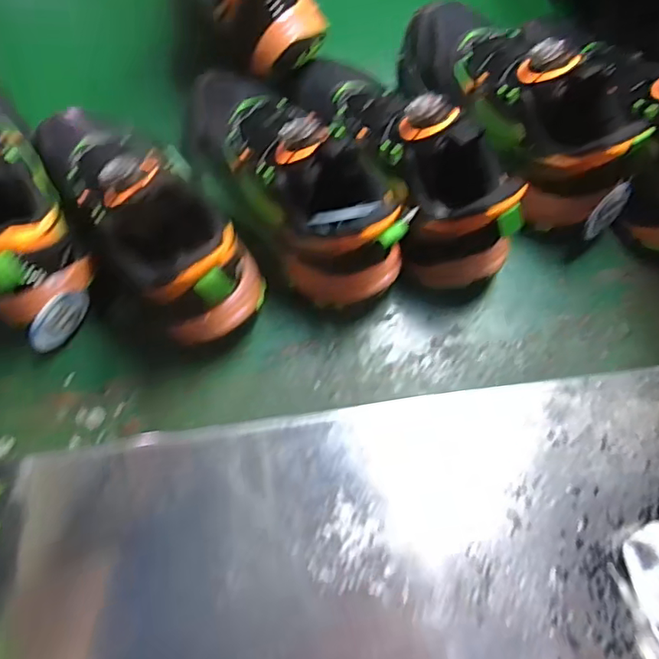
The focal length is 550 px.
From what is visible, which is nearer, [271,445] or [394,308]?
[271,445]

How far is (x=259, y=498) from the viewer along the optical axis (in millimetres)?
386

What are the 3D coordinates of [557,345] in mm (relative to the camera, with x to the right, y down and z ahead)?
(185, 10, 464)

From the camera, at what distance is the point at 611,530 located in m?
0.39

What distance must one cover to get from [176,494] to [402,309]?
220mm

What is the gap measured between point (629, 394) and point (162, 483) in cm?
33.7

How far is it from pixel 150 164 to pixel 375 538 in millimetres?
292

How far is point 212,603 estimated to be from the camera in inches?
14.45

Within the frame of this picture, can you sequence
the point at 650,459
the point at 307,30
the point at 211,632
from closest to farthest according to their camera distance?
the point at 211,632, the point at 650,459, the point at 307,30

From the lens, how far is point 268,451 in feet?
1.29

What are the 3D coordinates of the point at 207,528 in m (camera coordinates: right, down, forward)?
(-0.082, 0.127, 0.380)

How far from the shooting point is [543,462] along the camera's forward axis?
0.40 metres

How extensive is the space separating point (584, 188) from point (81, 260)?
410mm

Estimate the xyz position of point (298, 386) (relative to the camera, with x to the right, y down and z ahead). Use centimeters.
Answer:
(-2.5, 4.2, 44.4)

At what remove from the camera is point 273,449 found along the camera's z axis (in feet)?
1.29

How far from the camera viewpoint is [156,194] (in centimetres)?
35.2

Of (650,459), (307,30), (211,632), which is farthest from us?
(307,30)

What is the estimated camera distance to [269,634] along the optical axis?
36.3cm

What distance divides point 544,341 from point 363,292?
0.522 ft

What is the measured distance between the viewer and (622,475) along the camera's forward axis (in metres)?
0.40

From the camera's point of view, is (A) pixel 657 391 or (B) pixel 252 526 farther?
(A) pixel 657 391

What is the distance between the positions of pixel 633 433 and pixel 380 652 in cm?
22.5

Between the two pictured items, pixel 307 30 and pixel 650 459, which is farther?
pixel 307 30
